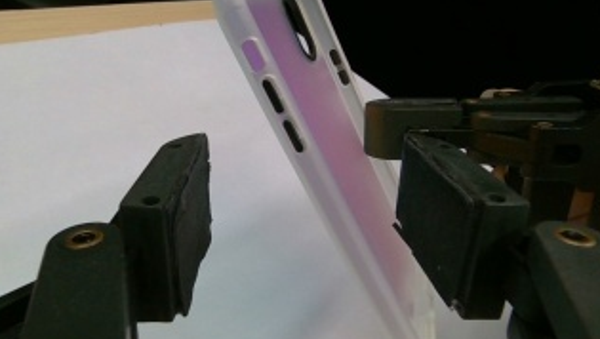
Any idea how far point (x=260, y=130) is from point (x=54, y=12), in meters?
Around 0.281 meters.
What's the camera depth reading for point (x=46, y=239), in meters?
Around 0.233 meters.
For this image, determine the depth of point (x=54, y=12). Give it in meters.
Around 0.444 meters.
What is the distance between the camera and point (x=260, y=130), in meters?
Around 0.383 meters.
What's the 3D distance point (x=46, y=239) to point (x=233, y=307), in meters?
Around 0.116 meters.
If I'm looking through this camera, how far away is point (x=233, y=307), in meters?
Around 0.244 meters.
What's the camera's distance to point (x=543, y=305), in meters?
Around 0.072 meters.
